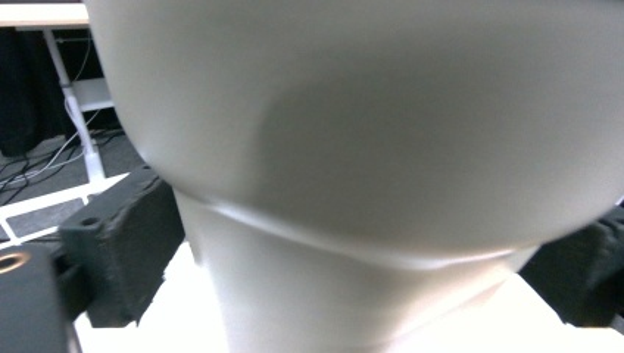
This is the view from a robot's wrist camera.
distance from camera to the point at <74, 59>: 1.53 m
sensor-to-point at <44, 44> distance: 1.43 m
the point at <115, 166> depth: 1.62 m
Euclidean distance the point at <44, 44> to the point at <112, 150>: 0.56 m
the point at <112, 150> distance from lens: 1.73 m
